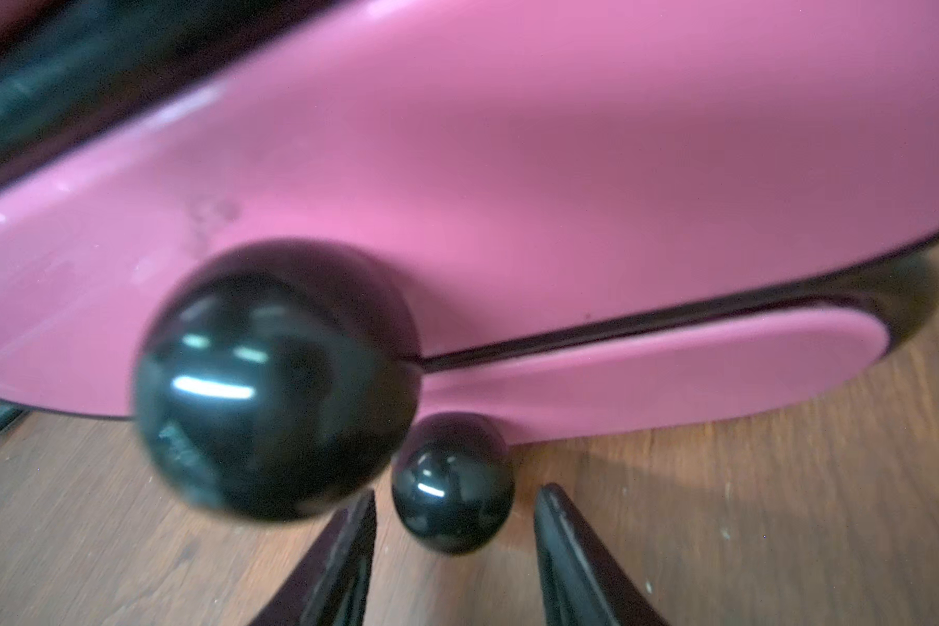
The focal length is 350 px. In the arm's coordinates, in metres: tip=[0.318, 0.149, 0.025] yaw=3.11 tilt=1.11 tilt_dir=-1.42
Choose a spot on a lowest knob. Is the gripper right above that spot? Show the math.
Lowest knob: pixel (452, 483)
Going straight down, the gripper lands at: (463, 509)
Error right in the image ≈ 0.006 m (as if seen from straight overhead; perspective puts the point's pixel left of the landing spot)
Error up in the image ≈ 0.001 m
Image right, in the arm's axes = (cos(yaw), sin(yaw)) = (cos(3.11), sin(3.11)) = (-1.000, 0.032)
Image up, in the arm's axes = (-sin(yaw), cos(yaw)) = (-0.032, -1.000)
Move = error right × image right + error up × image up = 0.006 × (-1.000, 0.032) + 0.001 × (-0.032, -1.000) = (-0.006, -0.001) m
Target = tip + move = (0.318, 0.149) + (-0.006, -0.001) = (0.312, 0.148) m
Length of the move = √((-0.006)² + (-0.001)²) = 0.006 m
Lined up (within 0.02 m)? 0.006 < 0.02, so yes
